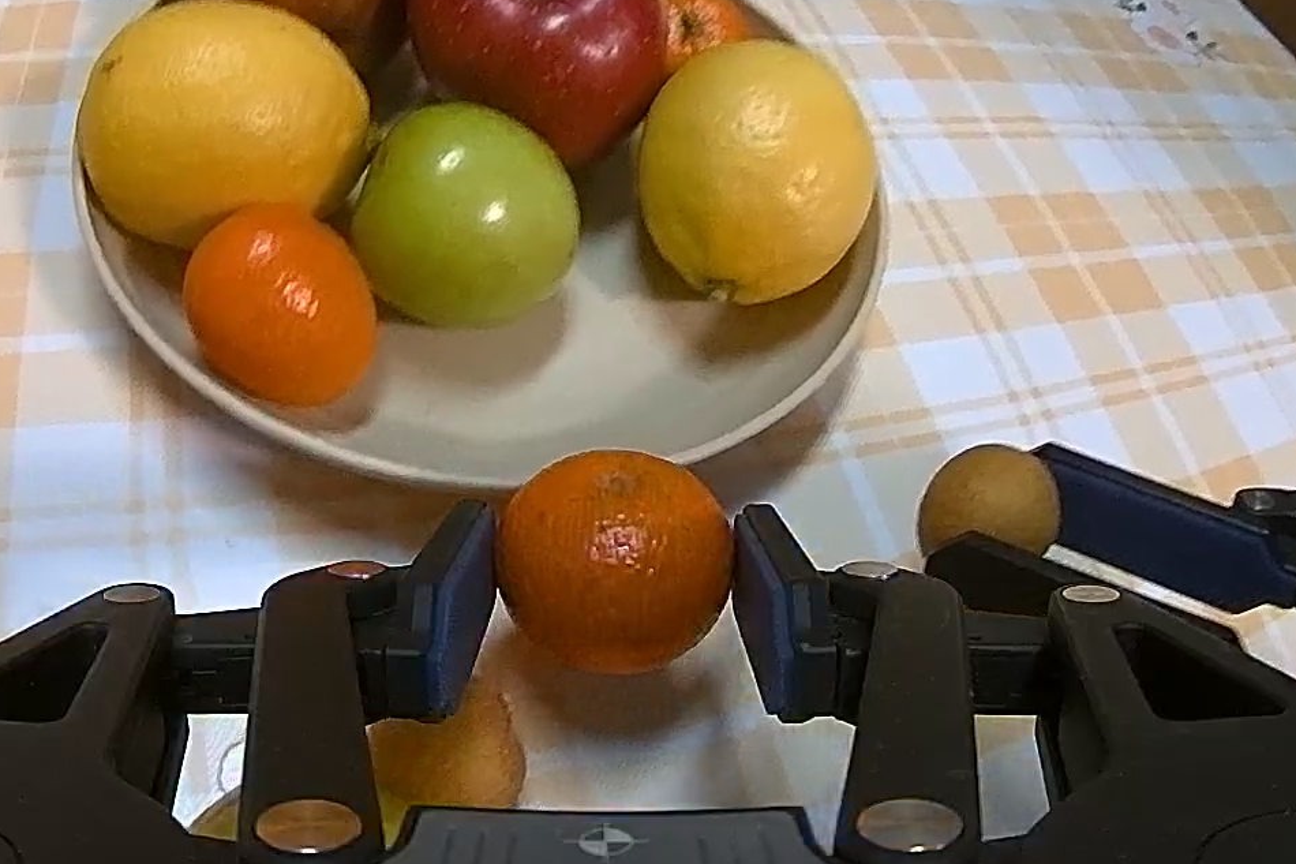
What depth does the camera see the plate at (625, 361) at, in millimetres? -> Depth: 228 millimetres.
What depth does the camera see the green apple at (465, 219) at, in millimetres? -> Depth: 199 millimetres.
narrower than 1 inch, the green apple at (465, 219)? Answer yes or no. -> no
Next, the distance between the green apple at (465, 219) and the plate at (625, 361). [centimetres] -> About 5.3 centimetres.
